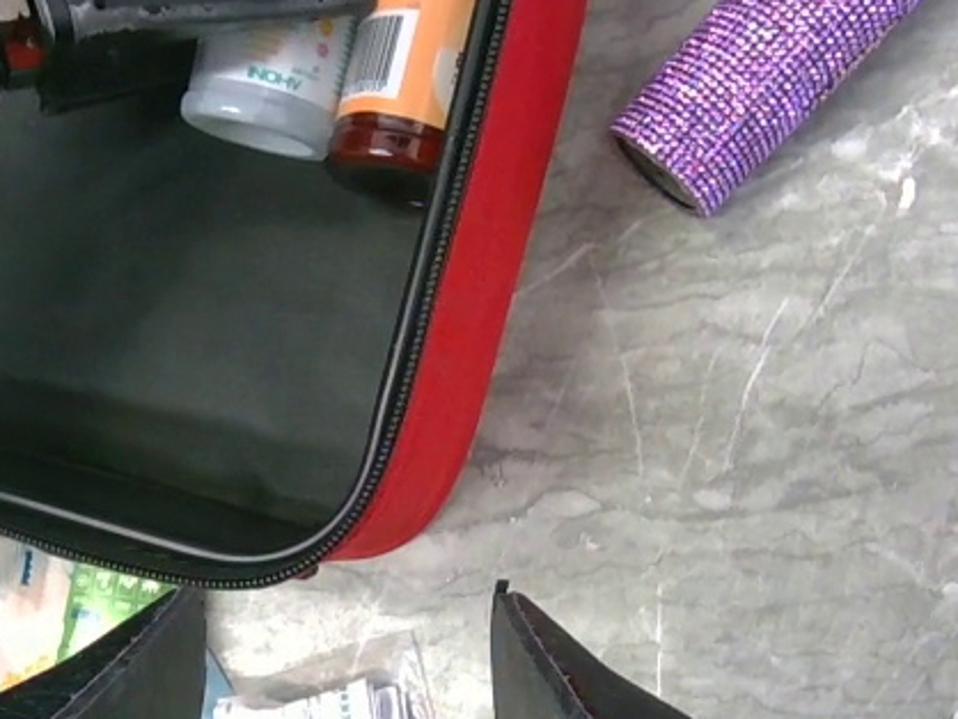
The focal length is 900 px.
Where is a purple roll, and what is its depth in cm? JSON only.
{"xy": [805, 14], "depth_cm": 21.5}
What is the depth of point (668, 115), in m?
0.23
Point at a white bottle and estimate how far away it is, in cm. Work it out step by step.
Location: (264, 78)
Endpoints: (197, 59), (338, 92)
Apparent size = sqrt((338 - 197)^2 + (92 - 59)^2) = 145 px
Actual size ≈ 3.9 cm
Distance = focal length * actual size / apparent size = 900 * 3.9 / 145 = 24.2 cm
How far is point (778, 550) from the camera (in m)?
0.25
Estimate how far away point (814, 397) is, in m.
0.25
